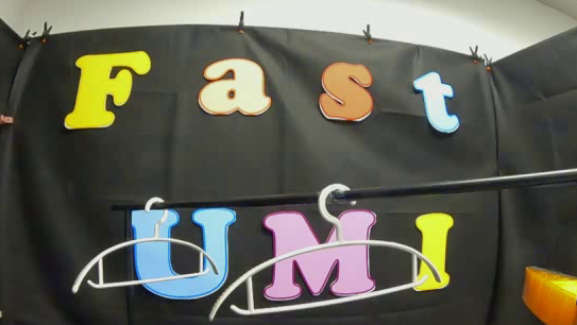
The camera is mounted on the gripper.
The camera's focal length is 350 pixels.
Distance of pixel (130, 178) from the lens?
97.4 centimetres
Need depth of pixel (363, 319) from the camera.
93.5 centimetres
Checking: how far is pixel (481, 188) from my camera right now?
40.9 centimetres
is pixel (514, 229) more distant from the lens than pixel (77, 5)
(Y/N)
N
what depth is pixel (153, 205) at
66.5 centimetres
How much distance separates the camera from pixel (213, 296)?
89.4 centimetres
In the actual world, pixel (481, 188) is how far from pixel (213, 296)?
79.3 centimetres
